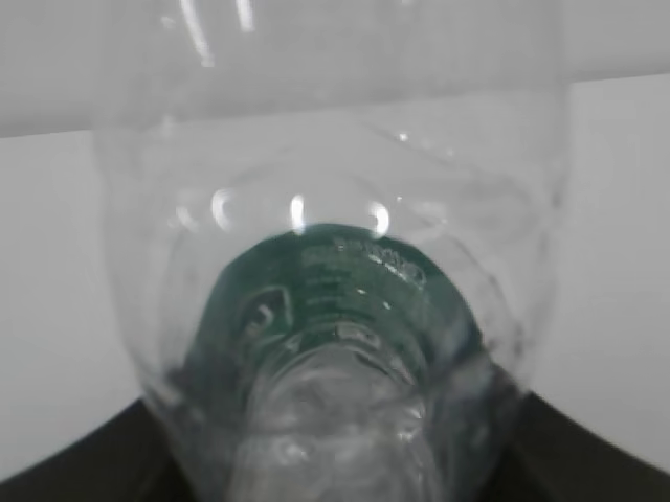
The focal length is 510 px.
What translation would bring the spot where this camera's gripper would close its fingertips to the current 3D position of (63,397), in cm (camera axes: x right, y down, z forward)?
(-9.2, 3.1, 5.5)

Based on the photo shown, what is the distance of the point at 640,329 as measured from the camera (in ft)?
0.532

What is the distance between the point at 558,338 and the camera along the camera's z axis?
16.4cm

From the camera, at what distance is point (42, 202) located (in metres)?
0.298

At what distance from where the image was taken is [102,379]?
0.592ft

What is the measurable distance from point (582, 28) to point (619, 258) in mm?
210

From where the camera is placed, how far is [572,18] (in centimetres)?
33.2

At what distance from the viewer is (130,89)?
39.1 centimetres

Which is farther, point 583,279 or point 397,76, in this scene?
point 397,76

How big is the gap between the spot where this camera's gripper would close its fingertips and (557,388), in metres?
0.074

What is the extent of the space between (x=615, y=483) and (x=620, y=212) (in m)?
0.175

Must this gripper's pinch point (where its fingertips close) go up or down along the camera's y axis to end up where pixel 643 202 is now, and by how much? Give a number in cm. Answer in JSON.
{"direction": "up", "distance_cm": 3.8}

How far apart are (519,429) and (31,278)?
23.2cm

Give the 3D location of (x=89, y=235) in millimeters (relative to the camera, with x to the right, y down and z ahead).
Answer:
(-125, 2, 260)

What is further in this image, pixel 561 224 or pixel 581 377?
pixel 561 224

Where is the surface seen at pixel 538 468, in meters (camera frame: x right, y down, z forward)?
(0.025, 0.029, 0.064)

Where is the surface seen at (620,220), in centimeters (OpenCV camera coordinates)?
(11.2, -0.5, 20.6)

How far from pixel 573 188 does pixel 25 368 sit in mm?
233

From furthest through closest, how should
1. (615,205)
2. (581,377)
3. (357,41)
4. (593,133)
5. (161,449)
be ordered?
(357,41) > (593,133) > (615,205) > (581,377) > (161,449)

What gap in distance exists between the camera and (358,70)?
1.213ft

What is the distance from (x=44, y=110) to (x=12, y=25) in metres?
0.066

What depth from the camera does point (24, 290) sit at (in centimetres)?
23.0

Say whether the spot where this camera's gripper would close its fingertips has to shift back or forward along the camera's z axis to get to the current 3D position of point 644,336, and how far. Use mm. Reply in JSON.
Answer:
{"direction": "forward", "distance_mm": 39}

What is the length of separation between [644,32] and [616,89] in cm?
6.0

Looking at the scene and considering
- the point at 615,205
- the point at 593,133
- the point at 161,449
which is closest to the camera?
the point at 161,449

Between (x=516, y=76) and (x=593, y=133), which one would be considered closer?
(x=593, y=133)

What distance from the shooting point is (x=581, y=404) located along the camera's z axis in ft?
0.475
